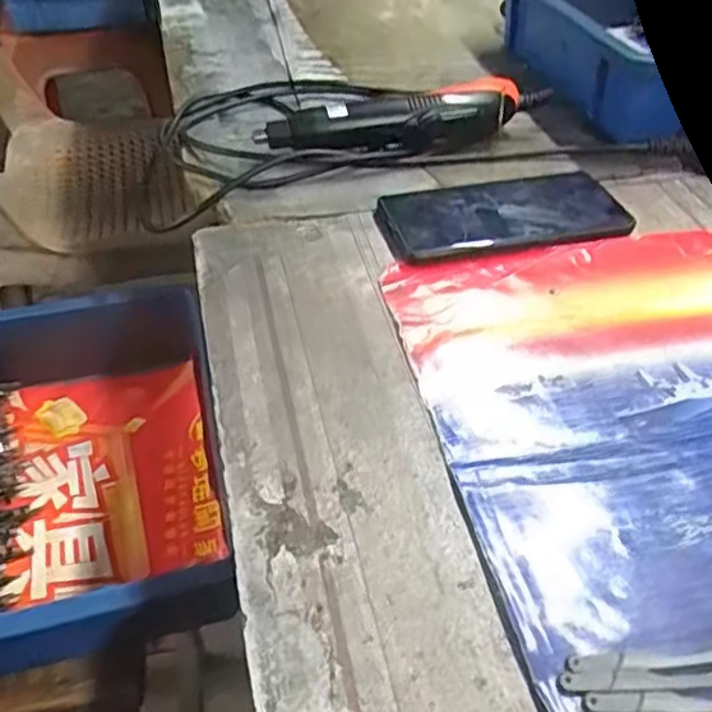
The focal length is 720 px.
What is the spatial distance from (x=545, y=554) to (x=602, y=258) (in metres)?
0.24

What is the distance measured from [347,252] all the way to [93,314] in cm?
24.3

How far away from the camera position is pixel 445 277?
447 mm

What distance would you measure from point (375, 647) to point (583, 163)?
0.42 meters

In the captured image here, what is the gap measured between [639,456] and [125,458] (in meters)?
0.38

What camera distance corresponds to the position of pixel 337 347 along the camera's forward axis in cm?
39.7

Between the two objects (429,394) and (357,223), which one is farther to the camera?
(357,223)

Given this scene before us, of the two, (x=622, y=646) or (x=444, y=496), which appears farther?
(x=444, y=496)

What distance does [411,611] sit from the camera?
285 mm

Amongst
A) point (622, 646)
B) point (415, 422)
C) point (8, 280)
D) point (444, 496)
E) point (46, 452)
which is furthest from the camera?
point (8, 280)

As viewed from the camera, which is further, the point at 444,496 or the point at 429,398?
the point at 429,398

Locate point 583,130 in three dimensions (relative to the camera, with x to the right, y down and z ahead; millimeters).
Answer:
(186, -184, 587)

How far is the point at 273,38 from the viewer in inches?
29.39

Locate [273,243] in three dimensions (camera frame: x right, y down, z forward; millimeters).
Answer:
(-54, -74, 470)

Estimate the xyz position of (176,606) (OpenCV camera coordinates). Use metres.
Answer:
(-0.102, 0.142, 0.407)

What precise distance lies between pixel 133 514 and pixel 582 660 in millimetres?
347

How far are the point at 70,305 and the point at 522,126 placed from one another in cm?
39.7

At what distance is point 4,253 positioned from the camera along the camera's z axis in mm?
877

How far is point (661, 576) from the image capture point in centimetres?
30.0

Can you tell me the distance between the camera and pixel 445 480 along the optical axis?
33.2cm

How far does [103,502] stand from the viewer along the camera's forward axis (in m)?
0.53

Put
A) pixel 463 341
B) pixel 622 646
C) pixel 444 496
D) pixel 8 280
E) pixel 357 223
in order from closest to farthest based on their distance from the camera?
pixel 622 646 < pixel 444 496 < pixel 463 341 < pixel 357 223 < pixel 8 280

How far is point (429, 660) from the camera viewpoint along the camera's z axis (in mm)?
271
